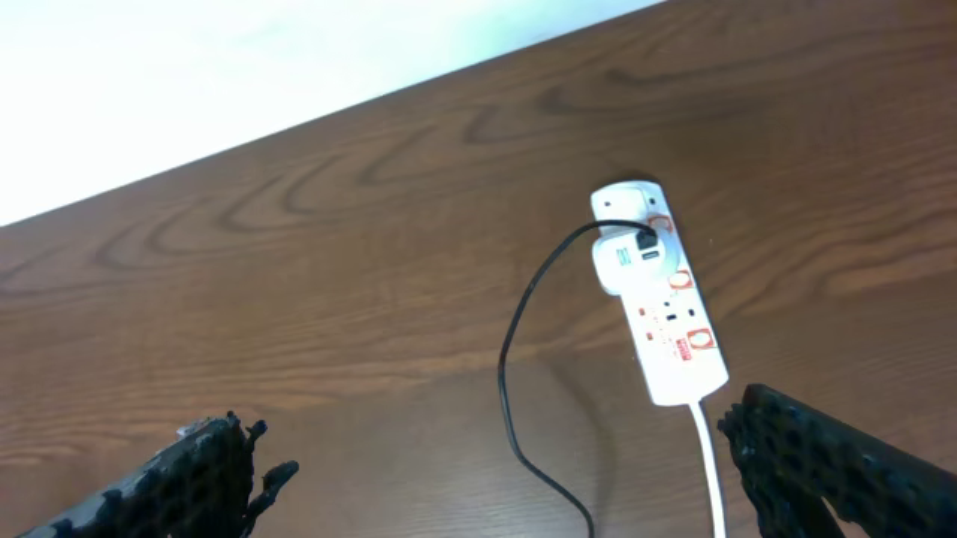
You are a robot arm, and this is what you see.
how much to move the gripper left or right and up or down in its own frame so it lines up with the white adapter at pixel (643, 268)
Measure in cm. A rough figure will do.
right: 14, down: 10

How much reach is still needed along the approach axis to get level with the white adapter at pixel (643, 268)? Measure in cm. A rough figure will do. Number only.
30

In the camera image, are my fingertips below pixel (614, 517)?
no

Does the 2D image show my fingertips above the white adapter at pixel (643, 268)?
no

